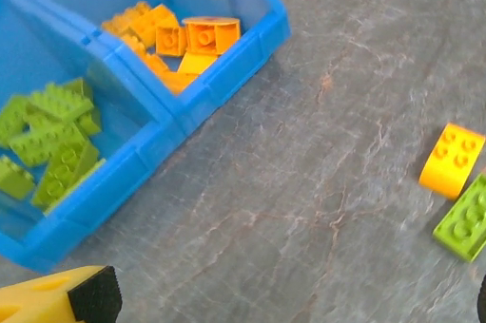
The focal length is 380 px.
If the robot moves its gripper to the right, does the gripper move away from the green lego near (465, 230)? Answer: nope
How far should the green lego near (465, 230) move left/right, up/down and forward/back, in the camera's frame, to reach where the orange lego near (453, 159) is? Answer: 0.0 inches to the left, then 2.0 inches up, then 0.9 inches forward
